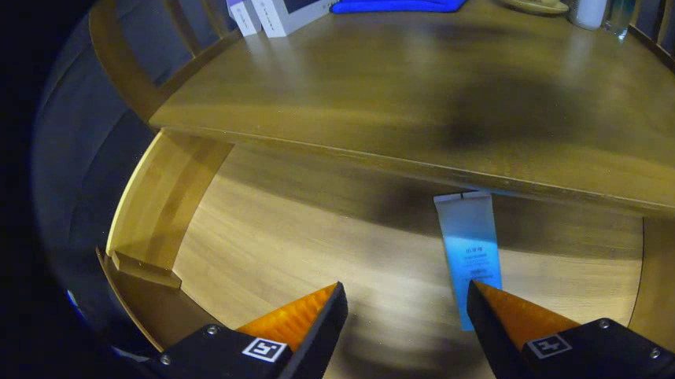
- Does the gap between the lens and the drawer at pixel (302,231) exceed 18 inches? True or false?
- False
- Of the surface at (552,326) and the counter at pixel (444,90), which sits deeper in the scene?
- The counter at pixel (444,90)
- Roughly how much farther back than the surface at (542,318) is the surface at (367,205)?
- Around 6.2 inches
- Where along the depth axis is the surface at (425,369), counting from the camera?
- Around 5.7 inches
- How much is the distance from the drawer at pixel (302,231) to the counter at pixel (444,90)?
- Around 7.2 inches
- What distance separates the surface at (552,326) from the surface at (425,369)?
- Around 5.2 inches
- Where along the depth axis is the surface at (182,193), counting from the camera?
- Around 10.8 inches
